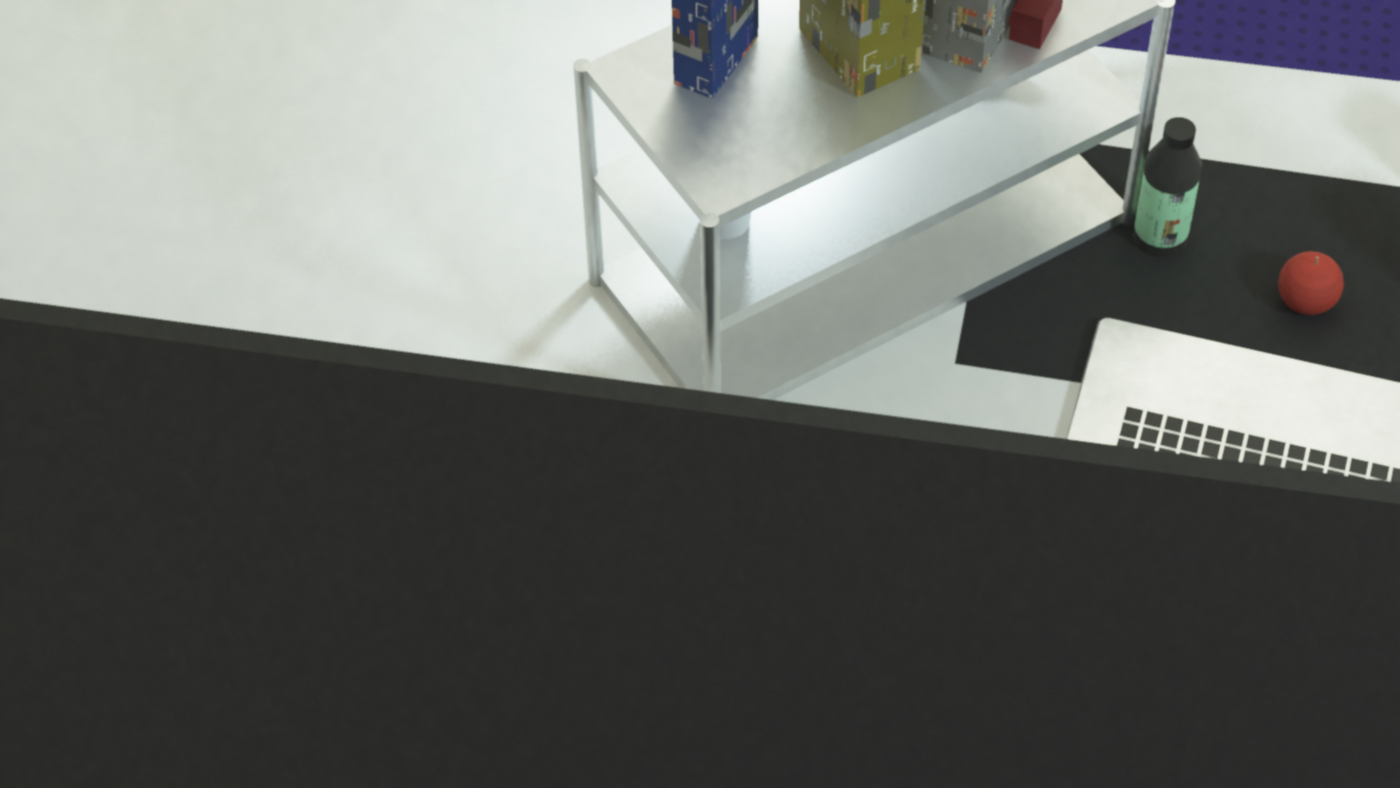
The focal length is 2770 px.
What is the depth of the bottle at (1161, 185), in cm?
261.9
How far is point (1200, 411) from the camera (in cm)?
257.6
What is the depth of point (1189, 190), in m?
2.632
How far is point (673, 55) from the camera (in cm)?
241.1
